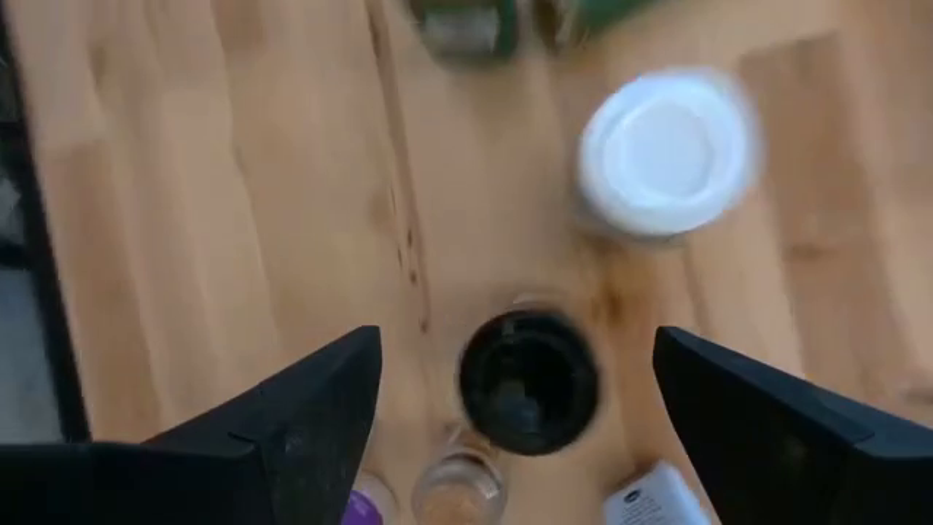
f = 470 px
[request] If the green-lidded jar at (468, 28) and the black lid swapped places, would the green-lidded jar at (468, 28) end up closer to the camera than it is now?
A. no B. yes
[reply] B
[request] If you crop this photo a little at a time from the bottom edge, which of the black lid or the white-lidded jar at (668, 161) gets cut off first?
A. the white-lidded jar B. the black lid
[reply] B
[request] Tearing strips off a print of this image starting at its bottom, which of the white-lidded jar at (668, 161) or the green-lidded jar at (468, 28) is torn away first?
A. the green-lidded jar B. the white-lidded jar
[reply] B
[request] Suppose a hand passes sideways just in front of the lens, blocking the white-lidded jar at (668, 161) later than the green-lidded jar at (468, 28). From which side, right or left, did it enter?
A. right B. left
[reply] B
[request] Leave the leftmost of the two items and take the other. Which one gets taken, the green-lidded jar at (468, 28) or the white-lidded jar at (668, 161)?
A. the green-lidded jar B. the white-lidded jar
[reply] B
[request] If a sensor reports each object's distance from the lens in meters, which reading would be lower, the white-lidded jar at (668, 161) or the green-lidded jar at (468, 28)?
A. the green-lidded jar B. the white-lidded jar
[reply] B
